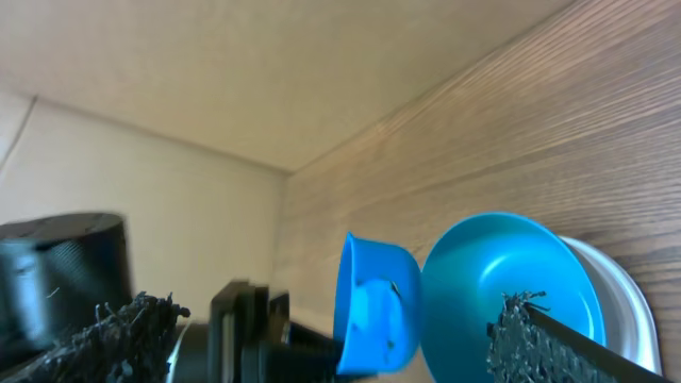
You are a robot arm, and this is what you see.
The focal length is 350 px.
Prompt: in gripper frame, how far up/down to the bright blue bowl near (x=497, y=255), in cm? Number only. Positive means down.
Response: 12.4

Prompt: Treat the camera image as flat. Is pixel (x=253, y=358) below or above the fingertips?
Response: below

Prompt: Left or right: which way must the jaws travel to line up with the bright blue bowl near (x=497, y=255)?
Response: right

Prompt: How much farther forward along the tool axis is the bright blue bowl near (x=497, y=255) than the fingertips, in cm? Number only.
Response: 20.4

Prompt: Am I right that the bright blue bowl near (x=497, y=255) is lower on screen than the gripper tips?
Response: no

